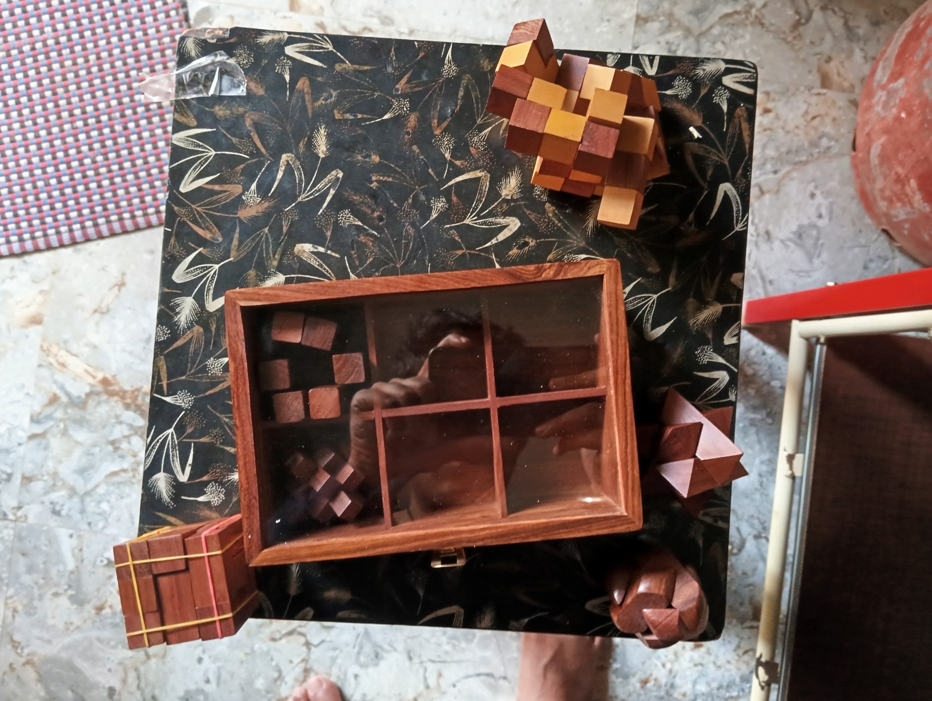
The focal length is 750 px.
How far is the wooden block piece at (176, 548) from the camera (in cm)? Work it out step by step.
Edge pixels: (202, 523), (153, 573)
Real size ~ 4.1 cm
Size in the image = sqrt((202 - 153)**2 + (573 - 523)**2) = 70 px
Distance from the camera = focal length * real size / size in the image = 750 * 4.1 / 70 = 43.9 cm
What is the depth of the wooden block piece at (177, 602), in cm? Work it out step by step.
Edge pixels: (171, 572), (182, 642)
Real size ~ 4.2 cm
Size in the image = sqrt((182 - 171)**2 + (642 - 572)**2) = 71 px
Distance from the camera = focal length * real size / size in the image = 750 * 4.2 / 71 = 44.4 cm
